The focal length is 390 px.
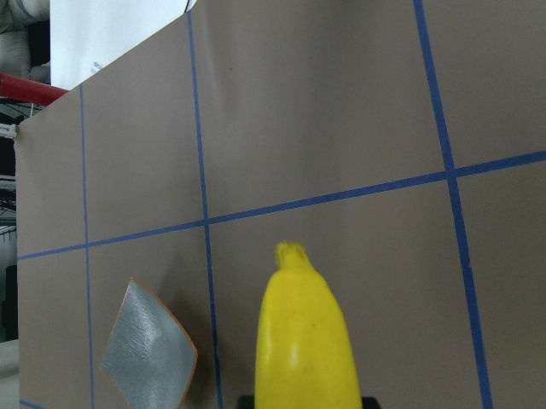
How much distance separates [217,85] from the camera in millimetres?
685

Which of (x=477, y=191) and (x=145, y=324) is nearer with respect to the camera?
(x=477, y=191)

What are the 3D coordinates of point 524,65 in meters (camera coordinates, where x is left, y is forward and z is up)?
(-0.262, 0.409, 0.144)

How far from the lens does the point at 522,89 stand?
0.409 m

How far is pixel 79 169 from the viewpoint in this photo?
966 mm

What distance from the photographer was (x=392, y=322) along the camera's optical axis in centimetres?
48.0

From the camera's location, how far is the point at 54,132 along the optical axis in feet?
3.471

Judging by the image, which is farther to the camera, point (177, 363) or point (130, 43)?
point (130, 43)

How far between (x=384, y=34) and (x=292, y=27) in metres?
0.152

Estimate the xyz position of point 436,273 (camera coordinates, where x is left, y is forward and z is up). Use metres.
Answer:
(-0.187, 0.452, -0.081)

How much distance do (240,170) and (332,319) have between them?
0.512 metres

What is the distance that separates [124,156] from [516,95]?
2.377 feet

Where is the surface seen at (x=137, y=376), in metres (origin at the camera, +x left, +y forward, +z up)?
(0.238, 0.689, -0.304)

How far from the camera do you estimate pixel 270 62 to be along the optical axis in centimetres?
61.6

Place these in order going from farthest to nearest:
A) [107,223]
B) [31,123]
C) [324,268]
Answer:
[31,123] > [107,223] > [324,268]

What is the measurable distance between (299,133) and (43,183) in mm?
845

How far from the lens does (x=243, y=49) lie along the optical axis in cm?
65.1

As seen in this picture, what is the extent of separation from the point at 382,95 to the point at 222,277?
1.240 ft

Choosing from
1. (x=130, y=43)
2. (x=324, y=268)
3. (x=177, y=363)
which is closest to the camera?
(x=324, y=268)

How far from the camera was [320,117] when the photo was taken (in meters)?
0.556

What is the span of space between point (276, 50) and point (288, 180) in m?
0.204

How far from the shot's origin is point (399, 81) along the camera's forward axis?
1.603ft
